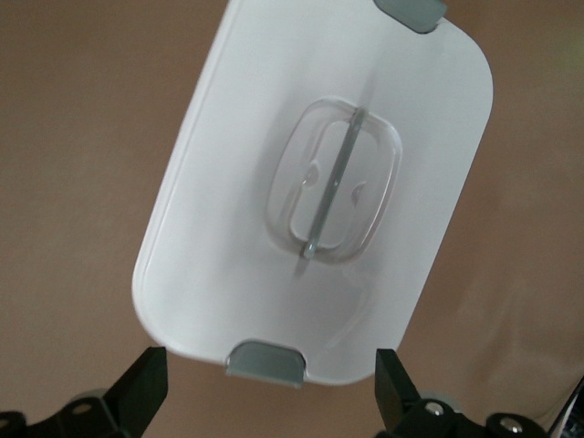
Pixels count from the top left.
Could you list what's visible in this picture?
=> A white lidded container with a clear handle and grey clips, a brown surface, and two black gripper fingers.
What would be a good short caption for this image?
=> Gripper above a white lidded box
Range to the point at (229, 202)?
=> It's 0.257 meters away.
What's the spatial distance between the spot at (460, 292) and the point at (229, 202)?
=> That's roughly 0.411 meters.
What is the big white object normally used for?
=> It looks like a lidded container, which is normally used for storing things such as food.
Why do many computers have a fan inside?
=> The fan moves air through the computer to keep its parts from overheating.
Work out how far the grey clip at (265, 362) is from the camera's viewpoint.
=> Its depth is about 0.277 meters.
